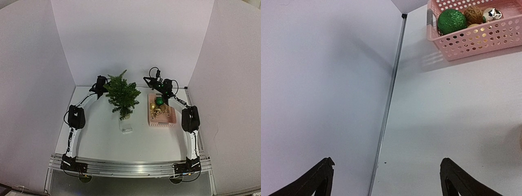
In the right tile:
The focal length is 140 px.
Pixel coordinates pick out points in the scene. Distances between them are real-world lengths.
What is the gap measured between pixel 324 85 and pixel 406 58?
0.850 ft

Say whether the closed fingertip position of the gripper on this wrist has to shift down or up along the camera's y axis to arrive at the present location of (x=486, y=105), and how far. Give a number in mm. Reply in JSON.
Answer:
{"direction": "up", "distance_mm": 35}

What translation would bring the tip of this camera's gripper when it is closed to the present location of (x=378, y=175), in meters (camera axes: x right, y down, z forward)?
(-0.020, 0.130, 0.190)

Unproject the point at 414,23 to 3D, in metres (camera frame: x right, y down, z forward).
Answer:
(0.105, -0.287, 0.492)

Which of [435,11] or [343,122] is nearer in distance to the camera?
[343,122]

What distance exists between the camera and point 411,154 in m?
0.261

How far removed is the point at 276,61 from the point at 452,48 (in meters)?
0.354

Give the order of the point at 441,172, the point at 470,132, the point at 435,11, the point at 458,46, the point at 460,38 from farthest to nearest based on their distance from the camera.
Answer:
1. the point at 435,11
2. the point at 458,46
3. the point at 460,38
4. the point at 470,132
5. the point at 441,172

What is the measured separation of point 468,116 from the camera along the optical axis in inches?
8.72

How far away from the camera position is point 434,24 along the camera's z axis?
12.21 inches

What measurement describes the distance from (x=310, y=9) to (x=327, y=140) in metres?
0.304

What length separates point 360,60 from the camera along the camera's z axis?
35.7 centimetres

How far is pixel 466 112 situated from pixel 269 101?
1.153ft

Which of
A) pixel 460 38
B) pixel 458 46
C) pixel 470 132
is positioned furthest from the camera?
pixel 458 46

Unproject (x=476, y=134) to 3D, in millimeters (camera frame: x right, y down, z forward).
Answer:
(151, 66, 197)

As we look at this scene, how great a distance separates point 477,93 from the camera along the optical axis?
22.7cm

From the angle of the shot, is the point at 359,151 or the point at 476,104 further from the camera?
the point at 359,151

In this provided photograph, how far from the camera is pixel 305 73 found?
0.240m

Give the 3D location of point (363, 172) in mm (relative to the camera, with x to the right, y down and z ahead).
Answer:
(-58, 183, 296)

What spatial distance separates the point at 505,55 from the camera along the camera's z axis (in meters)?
0.210

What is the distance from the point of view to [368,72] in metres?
0.371

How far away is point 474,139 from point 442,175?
15.1 cm

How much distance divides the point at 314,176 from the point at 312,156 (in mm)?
193

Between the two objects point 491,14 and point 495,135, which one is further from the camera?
point 491,14

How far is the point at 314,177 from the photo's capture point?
6.4 cm

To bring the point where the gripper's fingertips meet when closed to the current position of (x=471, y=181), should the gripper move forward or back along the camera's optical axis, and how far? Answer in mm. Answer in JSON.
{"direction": "back", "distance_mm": 36}

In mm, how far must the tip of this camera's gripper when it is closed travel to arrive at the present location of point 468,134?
182
